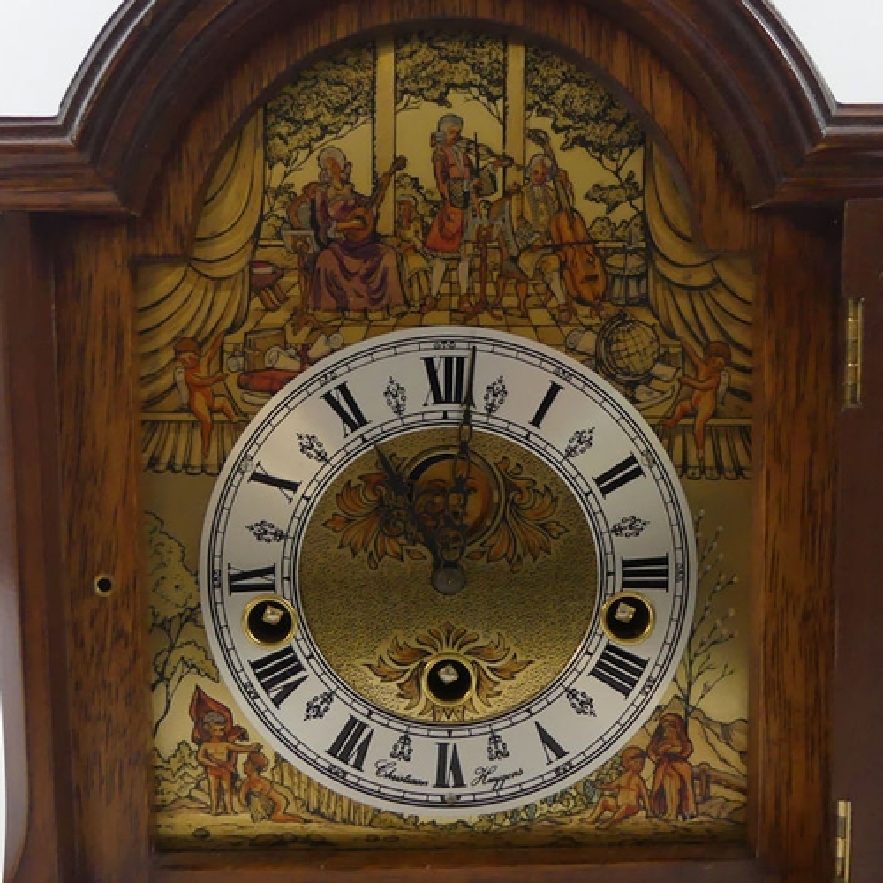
[INFO] width of the gilded dial center: 8.7 cm
[INFO] camera-to-clock dial distance: 49.5 cm
[INFO] the clock dial width (real): 14.5 cm
[INFO] point-to-point distance the clock dial at pixel (447, 571)–the gilded dial center at pixel (470, 537): 1.2 cm
